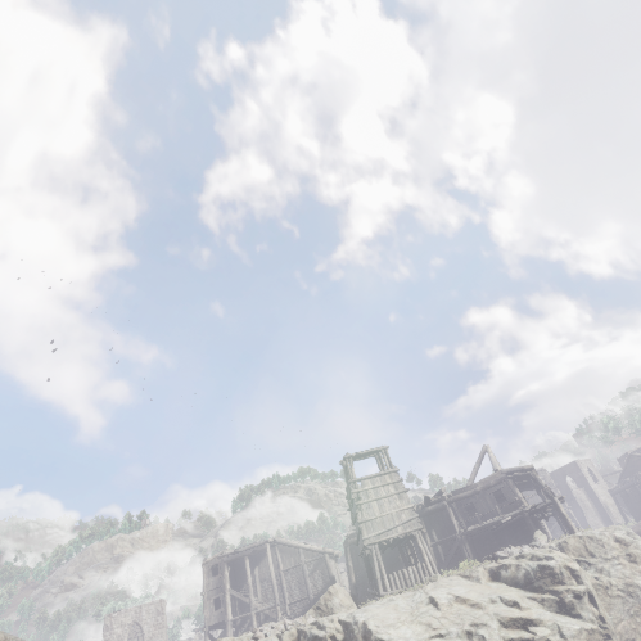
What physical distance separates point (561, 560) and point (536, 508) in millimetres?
11085

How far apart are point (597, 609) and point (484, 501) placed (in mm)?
14157

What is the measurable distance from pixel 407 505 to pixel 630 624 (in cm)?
1185

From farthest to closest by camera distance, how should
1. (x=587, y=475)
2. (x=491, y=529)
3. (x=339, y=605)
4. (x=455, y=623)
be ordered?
(x=587, y=475) > (x=491, y=529) > (x=339, y=605) > (x=455, y=623)

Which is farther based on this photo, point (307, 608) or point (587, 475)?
point (587, 475)

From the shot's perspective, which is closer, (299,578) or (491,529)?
(491,529)

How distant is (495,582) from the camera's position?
18.0m

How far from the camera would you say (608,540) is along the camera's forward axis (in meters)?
19.3

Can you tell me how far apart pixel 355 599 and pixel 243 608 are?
2283 cm

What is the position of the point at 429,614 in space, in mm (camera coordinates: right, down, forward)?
(4307, 11512, 15413)

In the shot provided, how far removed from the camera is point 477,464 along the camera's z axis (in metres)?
34.8

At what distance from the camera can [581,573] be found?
1708cm

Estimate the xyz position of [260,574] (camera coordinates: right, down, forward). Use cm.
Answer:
(-578, 2575, 4138)

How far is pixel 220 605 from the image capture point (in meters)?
41.7

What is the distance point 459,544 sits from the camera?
91.2 ft

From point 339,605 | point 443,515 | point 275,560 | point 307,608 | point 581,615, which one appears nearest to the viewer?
point 581,615

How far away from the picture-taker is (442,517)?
103ft

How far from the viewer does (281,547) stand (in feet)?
139

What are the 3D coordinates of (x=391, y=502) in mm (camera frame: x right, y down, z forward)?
(4571, 11630, 25303)

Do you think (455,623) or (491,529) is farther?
(491,529)

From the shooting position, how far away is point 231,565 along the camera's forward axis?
42.2 metres

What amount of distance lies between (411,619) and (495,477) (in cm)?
1857

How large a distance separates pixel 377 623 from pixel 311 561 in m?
29.6
